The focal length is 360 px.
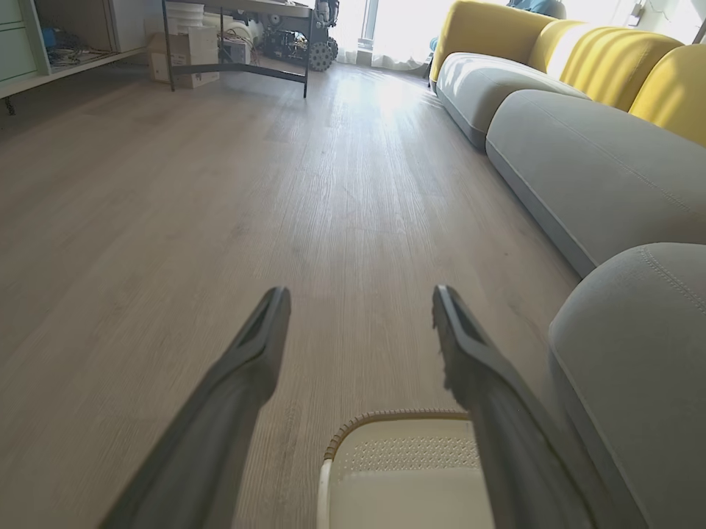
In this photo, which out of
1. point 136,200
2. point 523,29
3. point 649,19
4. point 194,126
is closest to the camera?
point 136,200

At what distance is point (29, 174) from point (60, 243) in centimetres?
40.7

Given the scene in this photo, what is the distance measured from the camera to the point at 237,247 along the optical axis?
3.002ft

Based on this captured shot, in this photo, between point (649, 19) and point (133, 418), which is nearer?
point (133, 418)

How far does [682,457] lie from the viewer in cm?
39.5

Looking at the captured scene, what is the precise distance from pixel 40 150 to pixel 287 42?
7.378 ft

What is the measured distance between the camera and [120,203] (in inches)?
39.59

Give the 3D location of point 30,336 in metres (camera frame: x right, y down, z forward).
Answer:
(-0.569, 0.127, 0.647)

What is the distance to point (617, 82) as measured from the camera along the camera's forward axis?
60.58 inches

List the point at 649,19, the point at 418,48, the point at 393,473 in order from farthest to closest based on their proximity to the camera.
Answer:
1. the point at 418,48
2. the point at 649,19
3. the point at 393,473

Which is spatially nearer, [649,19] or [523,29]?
[649,19]

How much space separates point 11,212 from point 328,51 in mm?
2568

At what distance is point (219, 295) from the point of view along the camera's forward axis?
781mm

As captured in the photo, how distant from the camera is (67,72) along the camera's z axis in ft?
4.381

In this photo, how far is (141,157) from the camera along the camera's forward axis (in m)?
1.233

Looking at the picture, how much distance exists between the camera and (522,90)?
4.730ft

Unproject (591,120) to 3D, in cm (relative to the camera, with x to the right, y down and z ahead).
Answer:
(76.3, -46.1, 108.6)

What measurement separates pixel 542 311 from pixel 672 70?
1253 mm

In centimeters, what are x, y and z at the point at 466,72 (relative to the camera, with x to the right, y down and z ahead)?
(64.8, -110.4, 198.3)

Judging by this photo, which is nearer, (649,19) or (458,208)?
(458,208)

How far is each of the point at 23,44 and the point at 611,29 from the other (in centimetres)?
250.1

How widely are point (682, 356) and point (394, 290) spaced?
54.5 centimetres

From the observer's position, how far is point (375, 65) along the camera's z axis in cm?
340.1
